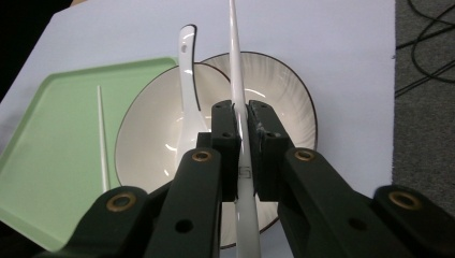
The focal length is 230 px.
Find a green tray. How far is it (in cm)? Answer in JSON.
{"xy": [50, 181], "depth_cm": 34.9}
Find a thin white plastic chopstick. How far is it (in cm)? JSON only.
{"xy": [248, 247], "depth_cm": 8.0}
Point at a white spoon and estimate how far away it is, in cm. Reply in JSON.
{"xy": [193, 126], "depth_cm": 20.2}
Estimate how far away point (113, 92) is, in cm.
35.8
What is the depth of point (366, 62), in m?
0.20
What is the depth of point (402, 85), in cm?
81.3
